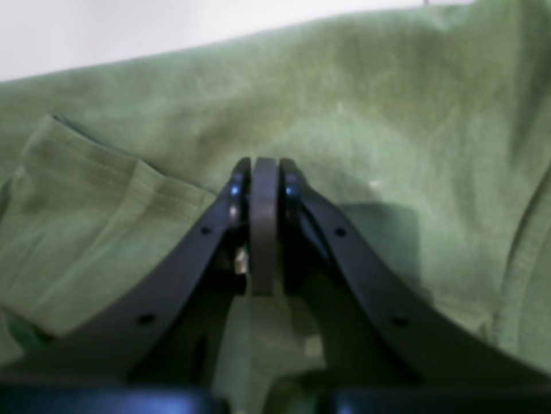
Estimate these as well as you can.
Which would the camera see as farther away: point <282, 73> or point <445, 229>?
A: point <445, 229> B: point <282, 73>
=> B
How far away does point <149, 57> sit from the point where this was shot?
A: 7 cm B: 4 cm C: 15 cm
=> C
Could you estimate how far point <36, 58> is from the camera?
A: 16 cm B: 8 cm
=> A
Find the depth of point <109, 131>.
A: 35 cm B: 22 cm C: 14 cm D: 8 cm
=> C
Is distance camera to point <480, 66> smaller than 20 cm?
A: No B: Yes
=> B
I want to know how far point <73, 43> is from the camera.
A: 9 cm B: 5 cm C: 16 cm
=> C
